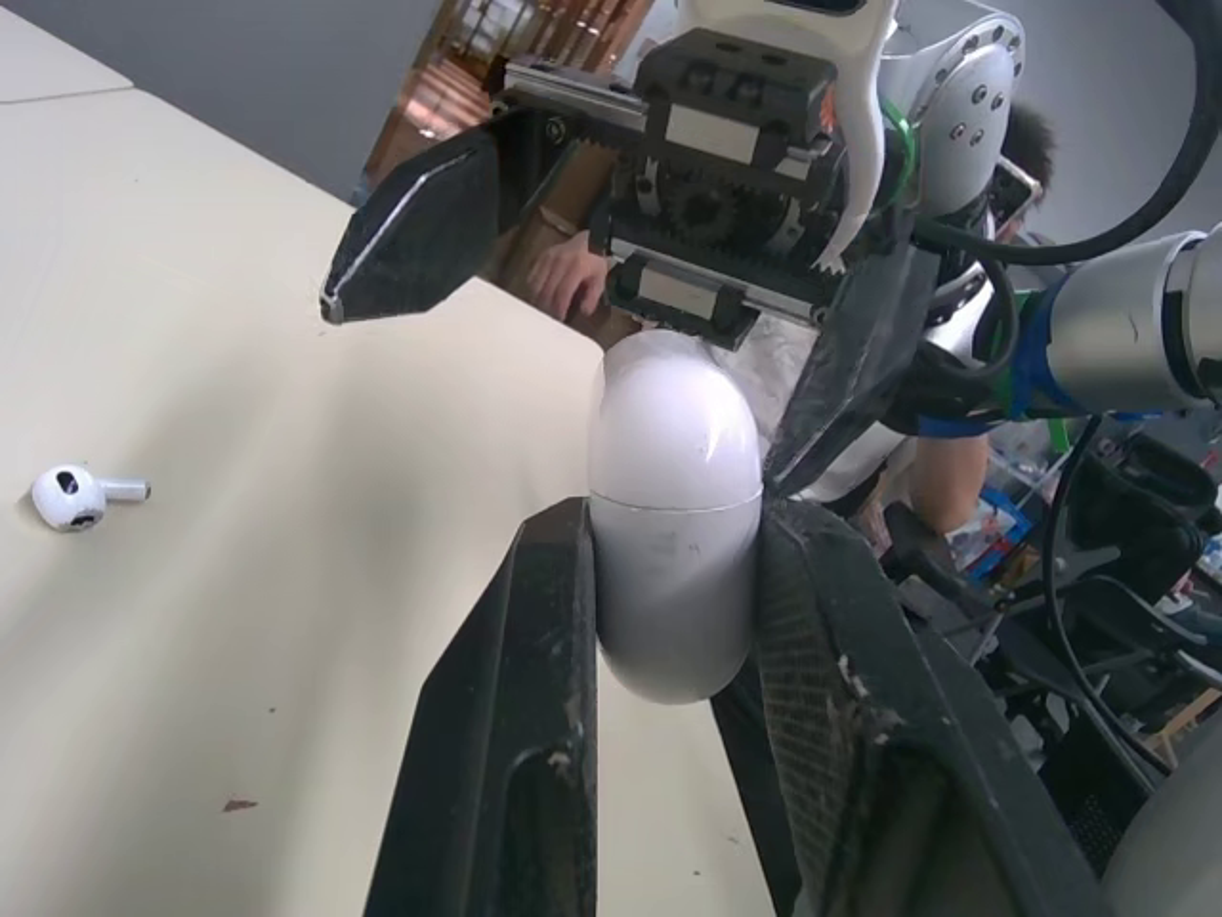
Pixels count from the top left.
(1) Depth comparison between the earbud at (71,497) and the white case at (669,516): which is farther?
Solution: the earbud
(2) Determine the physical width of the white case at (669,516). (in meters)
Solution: 0.019 meters
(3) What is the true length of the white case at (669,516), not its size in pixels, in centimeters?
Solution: 4.5 centimeters
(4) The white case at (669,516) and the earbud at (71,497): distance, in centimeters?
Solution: 20.2 centimeters
